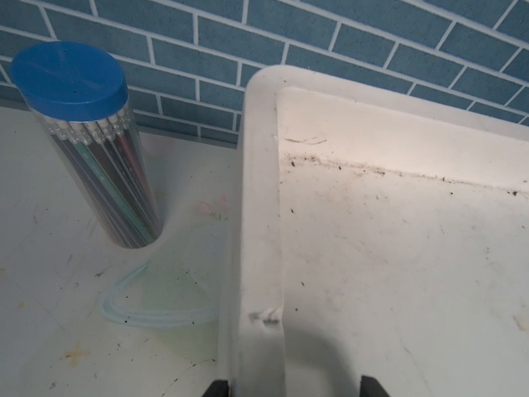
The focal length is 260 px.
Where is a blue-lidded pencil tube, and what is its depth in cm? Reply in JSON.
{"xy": [67, 77], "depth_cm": 18.5}
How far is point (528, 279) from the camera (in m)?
0.156
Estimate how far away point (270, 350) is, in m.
0.080
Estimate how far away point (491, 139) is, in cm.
15.8
